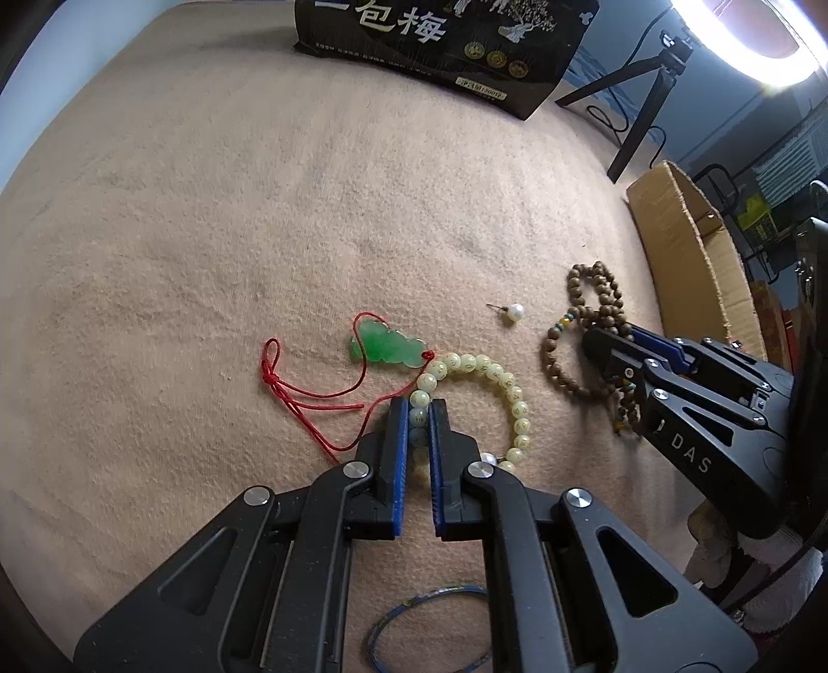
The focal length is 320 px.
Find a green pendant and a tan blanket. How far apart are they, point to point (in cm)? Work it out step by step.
Green pendant: at (386, 345), depth ≈ 13.0 cm
Tan blanket: at (207, 207), depth ≈ 12.4 cm
Offset across the image ≈ 11.1 cm
Depth offset = 13.0 − 12.4 = 0.6 cm
Straight-line distance = √(offset across the image² + depth offset²) = √(11.1² + 0.6²) = 11.1 cm
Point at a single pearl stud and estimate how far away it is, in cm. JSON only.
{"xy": [515, 312], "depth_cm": 15.1}
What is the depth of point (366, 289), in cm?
13.7
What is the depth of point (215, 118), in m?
0.141
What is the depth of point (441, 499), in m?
0.072
